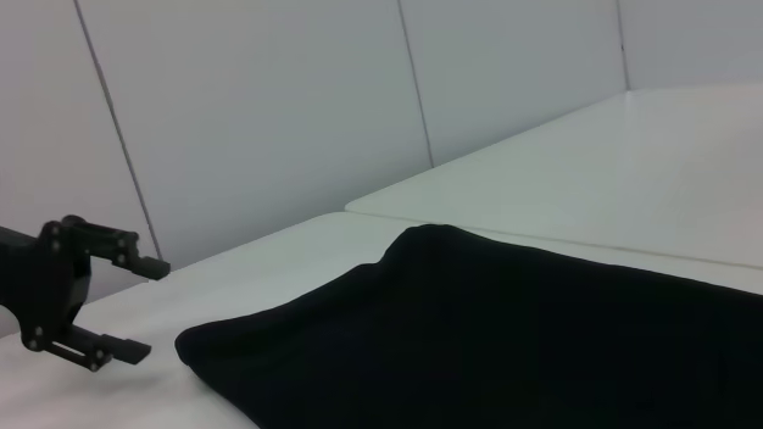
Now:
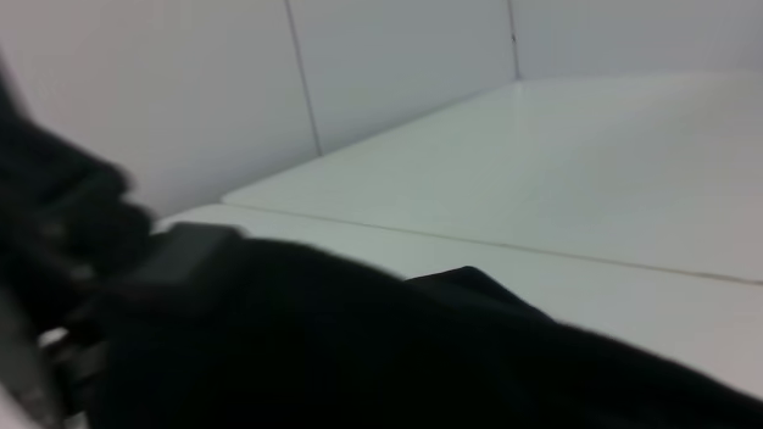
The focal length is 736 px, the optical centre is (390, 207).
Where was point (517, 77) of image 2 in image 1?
[627, 87]
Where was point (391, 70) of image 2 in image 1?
[501, 83]
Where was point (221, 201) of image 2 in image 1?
[345, 209]
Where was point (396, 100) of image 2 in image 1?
[506, 112]
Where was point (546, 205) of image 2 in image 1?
[659, 210]
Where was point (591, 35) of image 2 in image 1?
[704, 44]
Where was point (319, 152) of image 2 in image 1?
[432, 164]
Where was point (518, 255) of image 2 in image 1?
[632, 256]
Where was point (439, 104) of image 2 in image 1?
[548, 115]
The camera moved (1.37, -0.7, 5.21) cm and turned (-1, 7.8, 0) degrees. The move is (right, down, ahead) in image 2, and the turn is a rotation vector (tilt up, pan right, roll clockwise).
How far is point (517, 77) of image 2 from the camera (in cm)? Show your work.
Same point in image 1: (627, 87)
Lens distortion: small
Without the rotation = (627, 87) rotated by (1, -7.8, 0) degrees = (521, 78)
Parallax in x = 521 - 517 = 4 px, too small to triangulate
Estimated depth ≈ 122.6 cm
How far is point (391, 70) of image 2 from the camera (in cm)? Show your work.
Same point in image 1: (501, 83)
Lens distortion: small
Without the rotation = (501, 83) rotated by (1, -7.8, 0) degrees = (400, 71)
Parallax in x = 400 - 391 = 9 px, too small to triangulate
Estimated depth ≈ 106.8 cm
